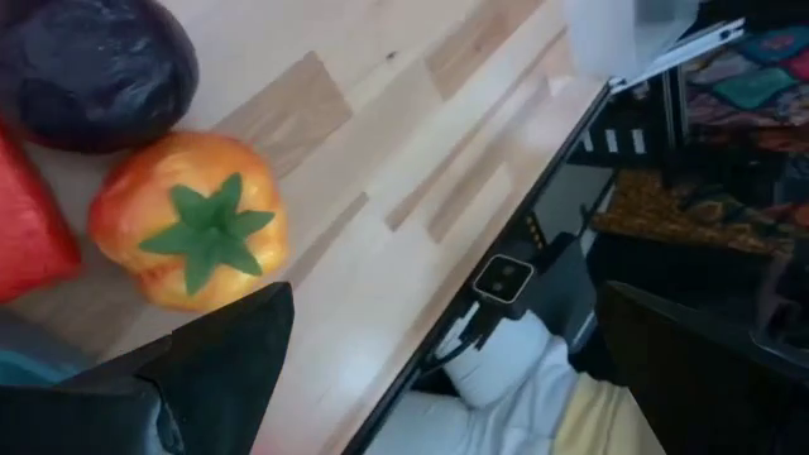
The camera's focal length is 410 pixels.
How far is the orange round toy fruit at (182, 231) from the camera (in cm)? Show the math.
Physical span: about 6.8 cm
Edge pixels: (134, 276), (261, 159)
Span in pixels = sqrt((261 - 134)^2 + (276 - 159)^2) = 173 px
Depth = focal length * physical span / span in pixels = 410 * 6.8 / 173 = 16.1 cm
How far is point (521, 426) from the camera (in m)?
0.744
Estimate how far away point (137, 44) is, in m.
0.137
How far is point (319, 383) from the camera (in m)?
0.289
